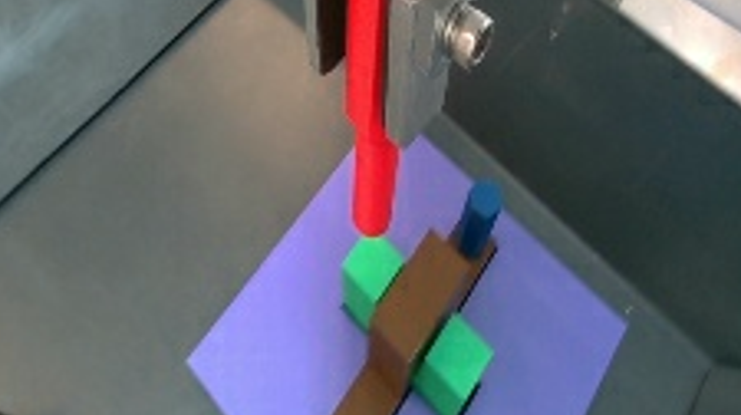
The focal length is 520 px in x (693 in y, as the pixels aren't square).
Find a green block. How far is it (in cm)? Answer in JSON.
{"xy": [456, 360], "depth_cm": 31.5}
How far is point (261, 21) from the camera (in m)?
0.562
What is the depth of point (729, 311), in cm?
38.2
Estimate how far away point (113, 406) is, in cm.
41.1
